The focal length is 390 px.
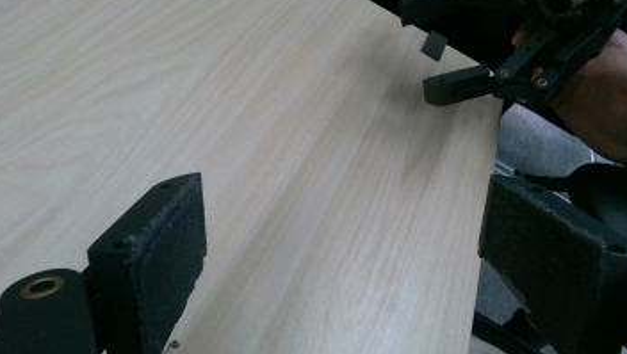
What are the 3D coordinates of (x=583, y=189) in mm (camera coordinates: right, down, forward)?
(223, 10, 319)

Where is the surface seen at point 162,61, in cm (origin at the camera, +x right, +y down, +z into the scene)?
(-10.4, -8.0, 26.4)

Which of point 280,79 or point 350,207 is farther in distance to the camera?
point 280,79

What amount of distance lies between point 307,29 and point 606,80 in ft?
0.779

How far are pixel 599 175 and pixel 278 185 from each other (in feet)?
0.916

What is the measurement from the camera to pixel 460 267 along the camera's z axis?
0.246 metres

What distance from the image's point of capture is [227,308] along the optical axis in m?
0.185

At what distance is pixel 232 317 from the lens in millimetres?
184

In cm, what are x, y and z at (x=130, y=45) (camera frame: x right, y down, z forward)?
(-12.6, -9.1, 26.3)

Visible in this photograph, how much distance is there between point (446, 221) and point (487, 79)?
0.320ft

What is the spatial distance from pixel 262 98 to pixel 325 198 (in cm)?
8.8

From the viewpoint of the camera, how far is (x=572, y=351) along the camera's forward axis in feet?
0.232

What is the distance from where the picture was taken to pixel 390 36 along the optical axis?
0.383 m

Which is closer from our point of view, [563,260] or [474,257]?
[563,260]

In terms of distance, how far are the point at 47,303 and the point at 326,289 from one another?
0.162m

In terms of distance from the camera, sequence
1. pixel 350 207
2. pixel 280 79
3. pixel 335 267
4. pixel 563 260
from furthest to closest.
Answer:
1. pixel 280 79
2. pixel 350 207
3. pixel 335 267
4. pixel 563 260

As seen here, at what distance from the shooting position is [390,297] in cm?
21.7

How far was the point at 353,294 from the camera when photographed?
0.694ft

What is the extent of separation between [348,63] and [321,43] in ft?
0.097

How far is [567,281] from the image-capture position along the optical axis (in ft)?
0.236

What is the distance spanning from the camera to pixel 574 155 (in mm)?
1514

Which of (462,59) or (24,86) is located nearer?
(24,86)

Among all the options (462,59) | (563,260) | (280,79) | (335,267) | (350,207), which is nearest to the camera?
(563,260)
